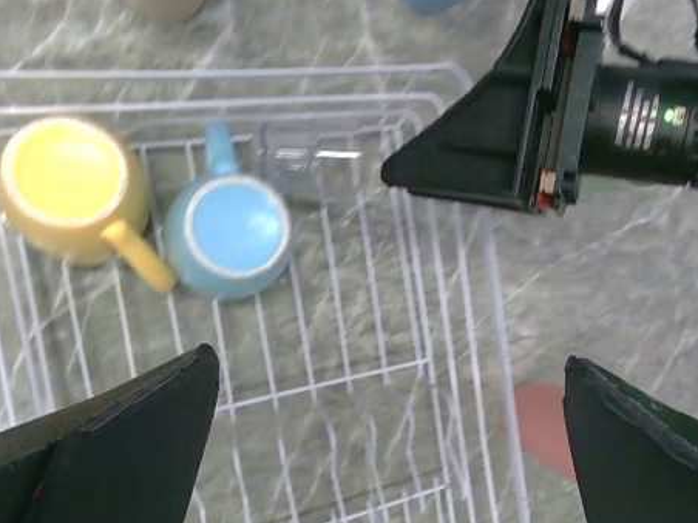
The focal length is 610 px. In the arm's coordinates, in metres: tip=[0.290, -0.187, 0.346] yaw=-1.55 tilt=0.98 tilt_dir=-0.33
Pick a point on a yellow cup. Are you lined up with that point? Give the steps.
Yellow cup: pixel (73, 192)
Where the gripper would land if lowered vertically: (201, 321)
Gap right in the picture ≈ -0.080 m
Gap up in the picture ≈ 0.070 m
Picture right, in the arm's axes = (cos(yaw), sin(yaw)) = (cos(-1.55), sin(-1.55)) = (0.021, -1.000)
Picture up, in the arm's axes = (-sin(yaw), cos(yaw)) = (1.000, 0.021)
Move = gap right * picture right + gap up * picture up = -0.080 * (0.021, -1.000) + 0.070 * (1.000, 0.021) = (0.068, 0.081) m
Goal = tip + move = (0.290, -0.187) + (0.068, 0.081) = (0.358, -0.106) m
Distance to move = sqrt(0.068^2 + 0.081^2) = 0.106 m
Lined up (within 0.02 m)? 0.106 >= 0.02, so no
